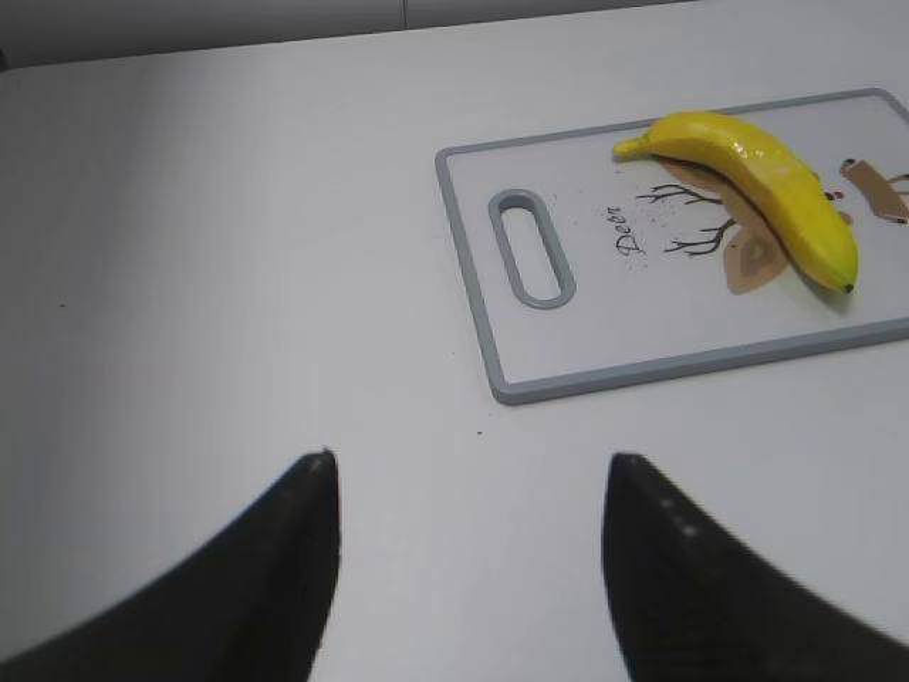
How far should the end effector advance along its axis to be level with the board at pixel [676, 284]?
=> Depth-wise, along the approach, the board at pixel [676, 284] lies in front of the fingers by 318mm.
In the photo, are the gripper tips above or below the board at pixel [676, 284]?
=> In the photo, the gripper tips are below the board at pixel [676, 284].
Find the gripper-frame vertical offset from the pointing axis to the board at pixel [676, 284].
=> The up/down move of the end effector in its own frame that lines it up with the board at pixel [676, 284] is 60mm down.
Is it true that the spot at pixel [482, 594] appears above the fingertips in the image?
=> No.
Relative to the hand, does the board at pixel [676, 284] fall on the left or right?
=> With respect to the fingers, the board at pixel [676, 284] is located on the right.
